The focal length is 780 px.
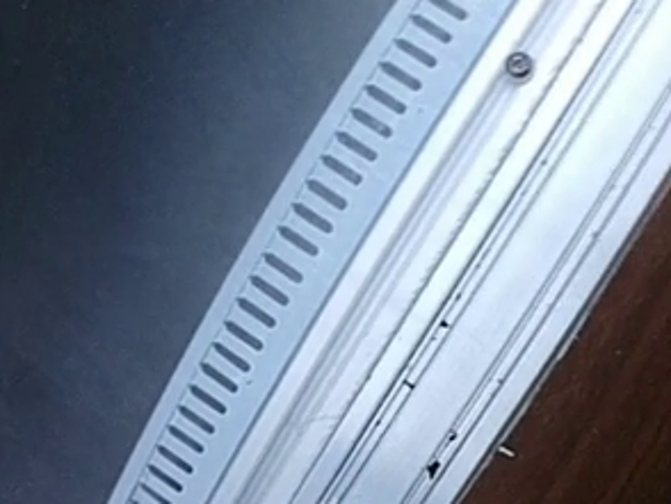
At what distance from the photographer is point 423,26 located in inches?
11.59

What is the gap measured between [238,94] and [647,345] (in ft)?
0.635

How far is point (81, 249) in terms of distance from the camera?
1.077 ft

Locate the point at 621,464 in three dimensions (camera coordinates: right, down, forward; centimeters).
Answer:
(11.6, 8.9, 29.7)

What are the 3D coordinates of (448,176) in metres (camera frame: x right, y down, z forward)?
(0.044, -0.029, 0.298)

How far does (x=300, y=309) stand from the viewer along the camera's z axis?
1.027ft

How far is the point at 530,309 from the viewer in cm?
29.7

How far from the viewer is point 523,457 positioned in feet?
0.997

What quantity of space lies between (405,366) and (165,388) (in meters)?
0.104

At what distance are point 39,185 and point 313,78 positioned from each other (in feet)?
0.433

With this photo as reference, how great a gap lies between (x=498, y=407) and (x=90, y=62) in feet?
0.738

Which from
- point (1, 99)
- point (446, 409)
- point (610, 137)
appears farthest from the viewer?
point (1, 99)

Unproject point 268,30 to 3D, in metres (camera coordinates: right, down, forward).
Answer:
(-0.029, -0.088, 0.305)

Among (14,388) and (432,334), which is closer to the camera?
(432,334)

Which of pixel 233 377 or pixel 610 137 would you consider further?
pixel 233 377

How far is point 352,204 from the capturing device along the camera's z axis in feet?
1.002

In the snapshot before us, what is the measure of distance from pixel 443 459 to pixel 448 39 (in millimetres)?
169

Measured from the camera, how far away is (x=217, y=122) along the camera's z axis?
312 millimetres

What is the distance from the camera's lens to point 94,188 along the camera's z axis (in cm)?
32.4

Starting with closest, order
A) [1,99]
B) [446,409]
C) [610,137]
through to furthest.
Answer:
[610,137], [446,409], [1,99]

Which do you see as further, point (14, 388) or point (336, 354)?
point (14, 388)

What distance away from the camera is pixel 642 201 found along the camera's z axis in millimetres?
286

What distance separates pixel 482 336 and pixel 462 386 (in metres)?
0.022
